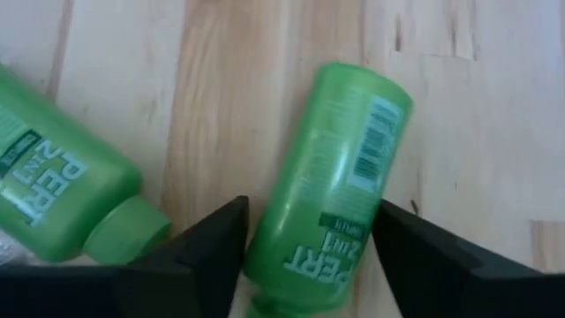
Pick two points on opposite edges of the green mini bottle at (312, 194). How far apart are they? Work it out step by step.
Physical span ≈ 3.2 cm
Edges: (278, 182), (373, 216)
Span in pixels = √((373 − 278)² + (216 − 182)²) = 101 px
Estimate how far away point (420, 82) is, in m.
0.125
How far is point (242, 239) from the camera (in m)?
0.093
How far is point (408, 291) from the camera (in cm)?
7.9
